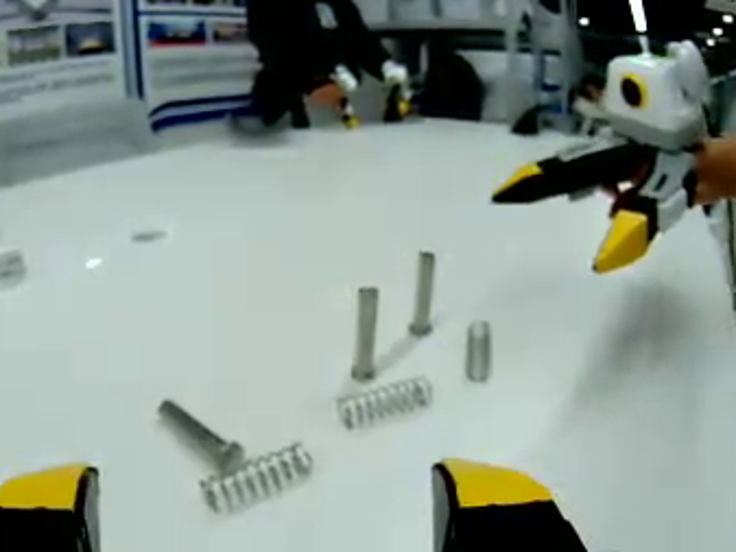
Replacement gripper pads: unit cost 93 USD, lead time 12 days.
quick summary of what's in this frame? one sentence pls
Metal pins and coil springs sit on a white tabletop, with gripper jaws at the bottom edge and other gripper devices further back.
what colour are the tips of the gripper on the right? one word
Yellow
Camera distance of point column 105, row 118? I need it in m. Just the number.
0.950
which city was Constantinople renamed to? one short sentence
Constantinople is now called Istanbul.
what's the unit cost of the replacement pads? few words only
93 USD
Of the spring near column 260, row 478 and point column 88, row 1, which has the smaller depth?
spring near column 260, row 478
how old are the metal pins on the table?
Can't tell from the photo.
